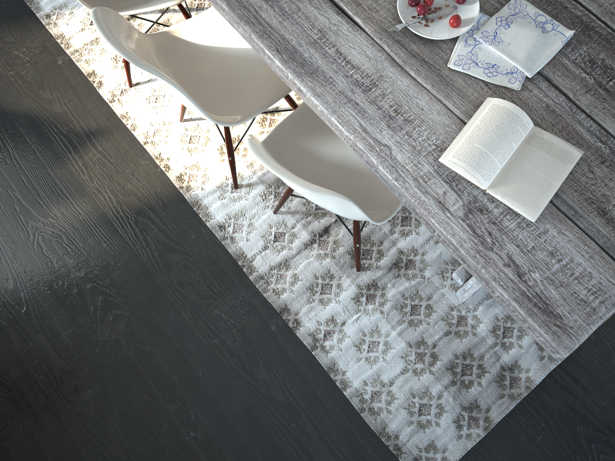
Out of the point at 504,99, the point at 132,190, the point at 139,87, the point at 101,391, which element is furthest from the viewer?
the point at 139,87

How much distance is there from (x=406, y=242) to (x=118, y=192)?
1140 mm

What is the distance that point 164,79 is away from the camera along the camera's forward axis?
1.40 meters

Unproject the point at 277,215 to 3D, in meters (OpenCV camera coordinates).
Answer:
(-0.11, -0.06, 2.04)

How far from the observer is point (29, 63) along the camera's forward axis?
2.32 metres

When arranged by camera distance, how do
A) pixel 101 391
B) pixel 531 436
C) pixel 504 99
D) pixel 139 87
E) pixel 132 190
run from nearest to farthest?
pixel 504 99 → pixel 531 436 → pixel 101 391 → pixel 132 190 → pixel 139 87

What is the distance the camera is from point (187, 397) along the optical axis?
1.84 metres

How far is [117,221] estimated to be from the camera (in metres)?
2.07

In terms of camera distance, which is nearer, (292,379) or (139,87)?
(292,379)

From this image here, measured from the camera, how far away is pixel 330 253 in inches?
77.7

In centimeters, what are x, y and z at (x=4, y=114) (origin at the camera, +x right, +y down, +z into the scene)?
(-128, -49, 225)

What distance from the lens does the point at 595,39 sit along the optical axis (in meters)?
1.31

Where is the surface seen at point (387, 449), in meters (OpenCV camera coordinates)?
(0.26, 0.72, 1.76)

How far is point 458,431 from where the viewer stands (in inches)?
69.2

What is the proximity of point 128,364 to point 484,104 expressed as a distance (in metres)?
1.45

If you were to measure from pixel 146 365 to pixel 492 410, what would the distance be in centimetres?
119

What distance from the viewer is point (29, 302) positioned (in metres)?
1.98

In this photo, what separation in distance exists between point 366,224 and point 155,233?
31.6 inches

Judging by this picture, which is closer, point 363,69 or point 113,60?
point 363,69

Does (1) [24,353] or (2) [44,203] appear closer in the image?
(1) [24,353]

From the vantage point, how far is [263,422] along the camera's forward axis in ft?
5.92

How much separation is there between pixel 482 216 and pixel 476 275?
13 cm

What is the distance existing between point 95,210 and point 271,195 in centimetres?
69
